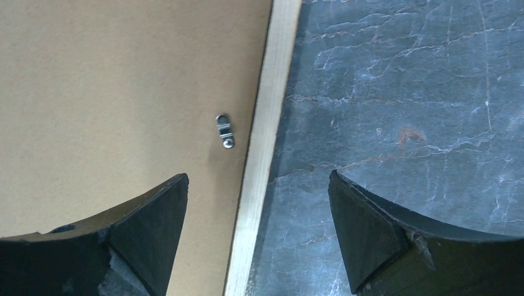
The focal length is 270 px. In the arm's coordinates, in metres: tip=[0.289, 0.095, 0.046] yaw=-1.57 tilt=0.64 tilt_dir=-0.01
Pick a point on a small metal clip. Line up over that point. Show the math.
Small metal clip: at (225, 131)
Spot straight below the gripper: (257, 160)
Offset right in the image ~ -0.021 m
Offset up in the image ~ 0.020 m
Image right, in the arm's axes = (cos(yaw), sin(yaw)) = (cos(-1.57), sin(-1.57)) = (0.001, -1.000)
Image up, in the arm's axes = (-sin(yaw), cos(yaw)) = (1.000, 0.001)
Move = offset right * image right + offset up * image up = -0.021 * (0.001, -1.000) + 0.020 * (1.000, 0.001) = (0.020, 0.021) m
Target = tip + move = (0.289, 0.095) + (0.020, 0.021) = (0.309, 0.116) m
Length of the move = sqrt(0.020**2 + 0.021**2) = 0.029 m
Lined up already (within 0.02 m)? 0.029 >= 0.02, so no
